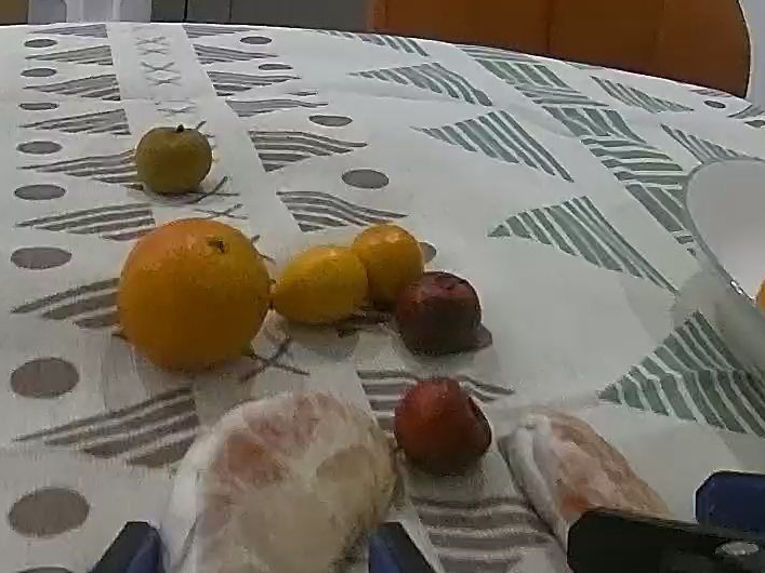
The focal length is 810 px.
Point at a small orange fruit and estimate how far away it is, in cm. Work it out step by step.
Position in the image: (195, 285)
Edges: (194, 218), (194, 370)
Span in the image = 370 - 218 = 152 px
Physical span ≈ 4.0 cm
Depth = focal length × physical span / span in the image = 810 × 4.0 / 152 = 21.3 cm
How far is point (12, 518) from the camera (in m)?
0.171
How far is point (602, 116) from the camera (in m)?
0.414
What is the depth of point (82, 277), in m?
0.233
